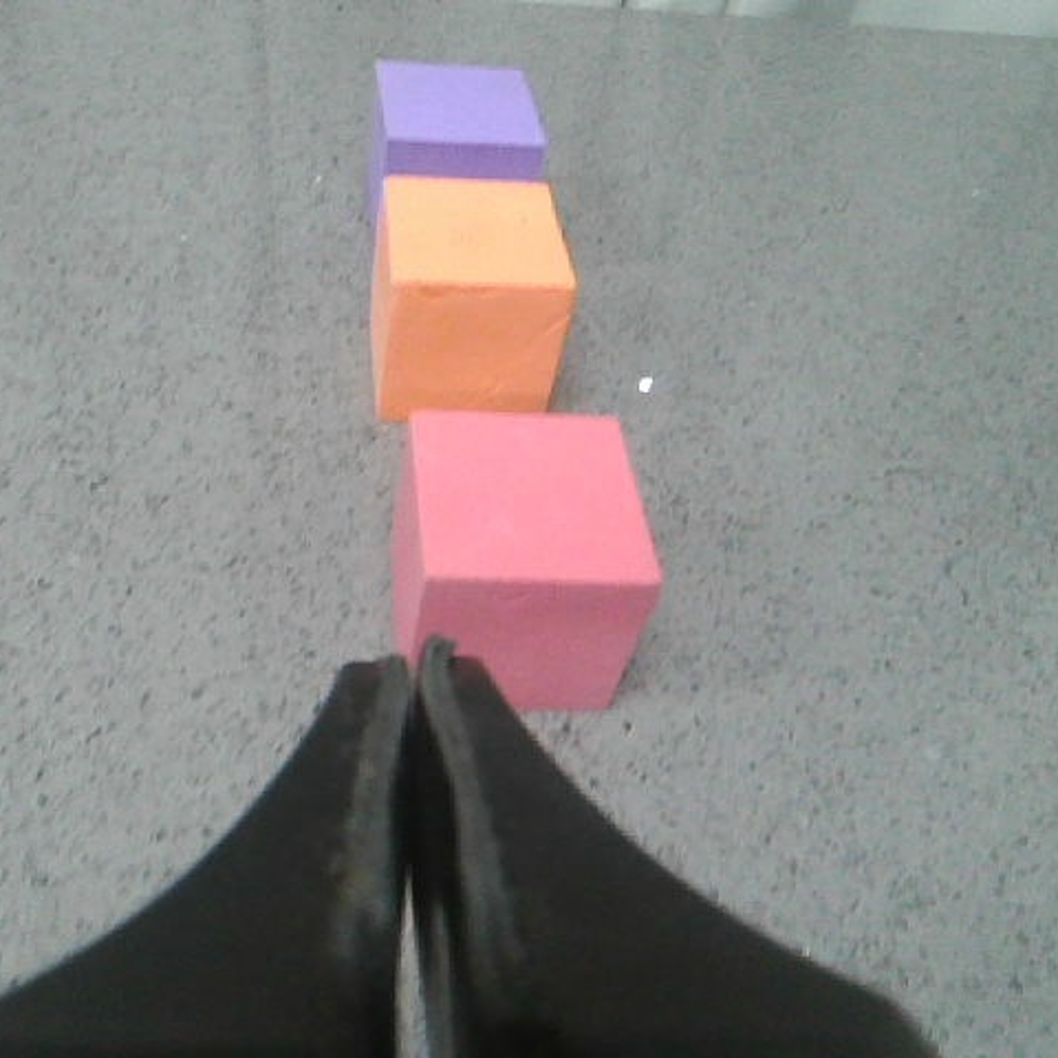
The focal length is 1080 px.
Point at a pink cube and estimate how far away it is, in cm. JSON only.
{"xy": [523, 541], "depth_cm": 27.2}
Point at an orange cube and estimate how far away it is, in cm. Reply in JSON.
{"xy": [474, 274], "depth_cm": 34.5}
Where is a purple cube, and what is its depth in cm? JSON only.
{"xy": [444, 120], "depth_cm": 41.4}
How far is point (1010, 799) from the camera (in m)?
0.302
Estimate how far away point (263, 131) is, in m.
0.512
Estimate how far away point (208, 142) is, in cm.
49.9
